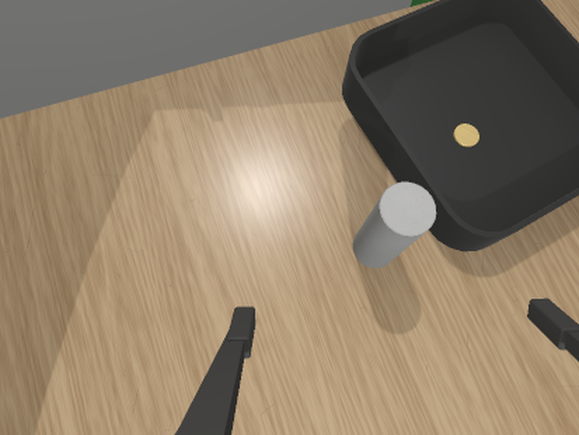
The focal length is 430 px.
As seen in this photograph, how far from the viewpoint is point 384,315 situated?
288 mm

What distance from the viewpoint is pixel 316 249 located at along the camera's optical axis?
300 millimetres

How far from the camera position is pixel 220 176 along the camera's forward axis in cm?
31.6

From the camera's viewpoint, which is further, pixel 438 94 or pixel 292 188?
pixel 438 94

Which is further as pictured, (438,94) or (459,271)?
(438,94)

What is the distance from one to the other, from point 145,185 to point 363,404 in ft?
0.692

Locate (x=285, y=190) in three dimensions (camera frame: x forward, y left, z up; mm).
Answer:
(314, 3, 20)

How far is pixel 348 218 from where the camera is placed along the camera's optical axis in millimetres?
308

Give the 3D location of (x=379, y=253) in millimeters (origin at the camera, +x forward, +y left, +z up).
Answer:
(260, -55, -22)

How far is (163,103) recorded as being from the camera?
1.093ft

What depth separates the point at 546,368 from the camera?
280mm

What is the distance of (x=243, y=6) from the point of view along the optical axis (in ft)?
2.388

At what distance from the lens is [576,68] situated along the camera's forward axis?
32.5cm

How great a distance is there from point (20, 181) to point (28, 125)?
1.79 inches

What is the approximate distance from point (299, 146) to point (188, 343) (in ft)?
0.526

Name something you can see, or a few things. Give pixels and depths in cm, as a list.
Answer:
- tray (505,96): 34.2 cm
- cylinder (394,223): 22.0 cm
- coin (466,135): 32.7 cm

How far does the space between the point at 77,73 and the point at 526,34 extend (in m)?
0.688
